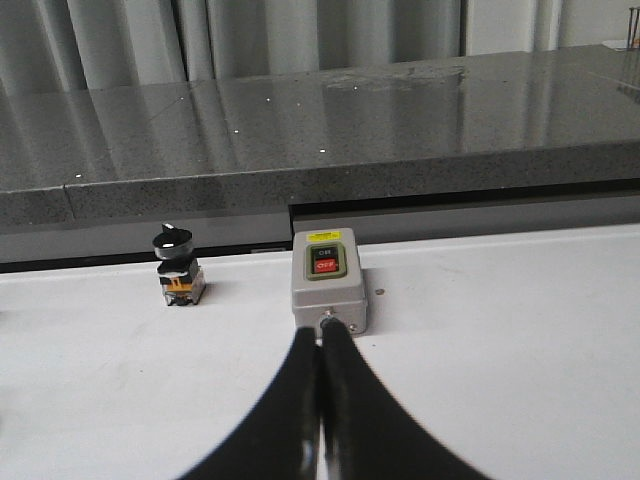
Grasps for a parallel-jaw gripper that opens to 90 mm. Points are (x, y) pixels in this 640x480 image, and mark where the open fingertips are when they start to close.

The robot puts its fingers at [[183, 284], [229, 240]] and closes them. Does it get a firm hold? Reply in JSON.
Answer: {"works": false, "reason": "misses"}

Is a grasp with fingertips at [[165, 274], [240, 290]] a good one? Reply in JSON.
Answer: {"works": false, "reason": "misses"}

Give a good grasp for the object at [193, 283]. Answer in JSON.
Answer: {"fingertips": [[145, 265], [208, 250]]}

